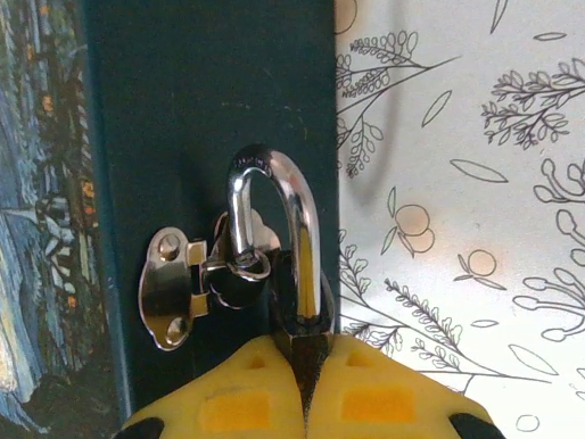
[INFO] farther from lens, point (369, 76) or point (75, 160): Point (369, 76)
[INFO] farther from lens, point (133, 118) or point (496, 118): Point (496, 118)
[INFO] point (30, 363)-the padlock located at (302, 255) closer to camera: The padlock located at (302, 255)
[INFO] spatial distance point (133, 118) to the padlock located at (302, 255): 4 centimetres
